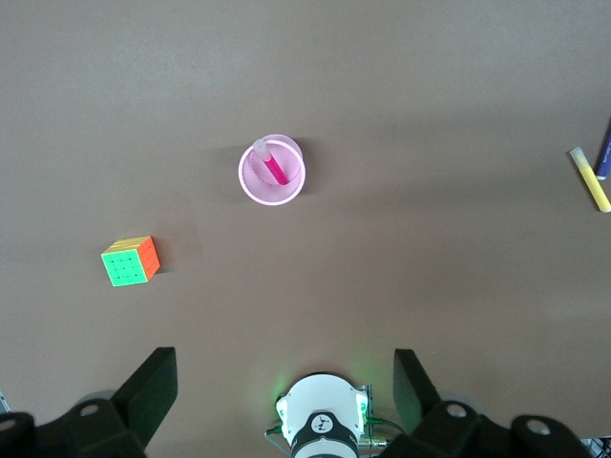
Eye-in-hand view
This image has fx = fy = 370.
**Question:** how much up/down does the arm need to go, in the end effector's frame, to face the bright magenta-pink marker at (268, 165) straight on
Answer in meters. Use signs: + is up.
**Answer:** 0.125

**Question:** In order to align with the bright magenta-pink marker at (268, 165), should the arm translate left or right?
**Answer:** left

**Question:** How far in the gripper's pointing direction does the bright magenta-pink marker at (268, 165) lie beyond the fingertips (meters)?
**Answer:** 0.370

